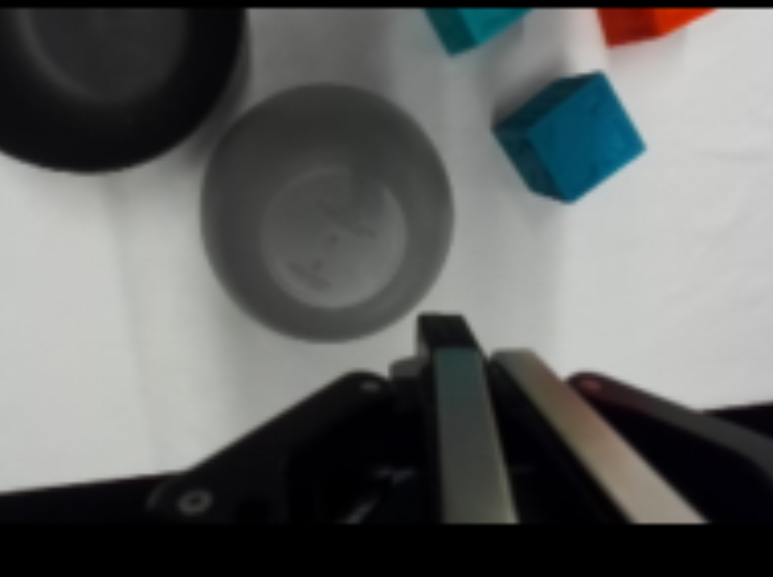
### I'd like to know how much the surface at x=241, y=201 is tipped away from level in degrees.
41 degrees

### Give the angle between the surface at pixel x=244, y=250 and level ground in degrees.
30 degrees

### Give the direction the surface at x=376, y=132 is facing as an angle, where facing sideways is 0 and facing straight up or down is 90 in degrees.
46 degrees

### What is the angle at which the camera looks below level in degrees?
70 degrees

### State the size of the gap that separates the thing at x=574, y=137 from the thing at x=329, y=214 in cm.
4 cm

